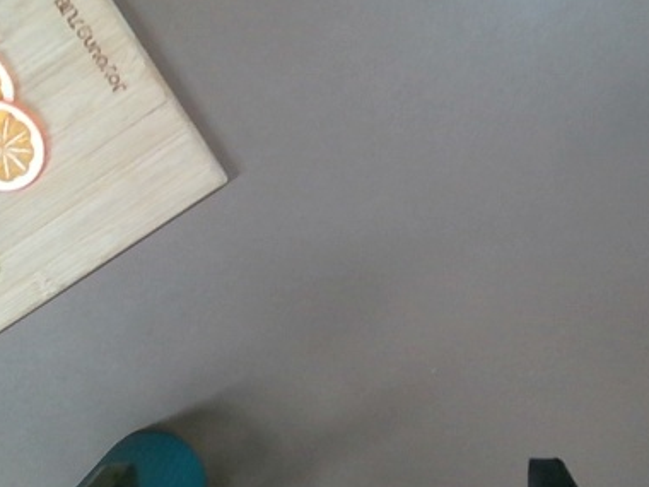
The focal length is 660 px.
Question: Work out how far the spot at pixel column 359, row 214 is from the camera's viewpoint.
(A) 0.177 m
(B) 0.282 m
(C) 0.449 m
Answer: C

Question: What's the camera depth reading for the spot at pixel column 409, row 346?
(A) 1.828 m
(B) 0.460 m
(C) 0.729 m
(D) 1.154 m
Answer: B

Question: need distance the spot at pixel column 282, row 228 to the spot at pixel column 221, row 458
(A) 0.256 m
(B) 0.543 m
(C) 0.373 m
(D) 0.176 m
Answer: D

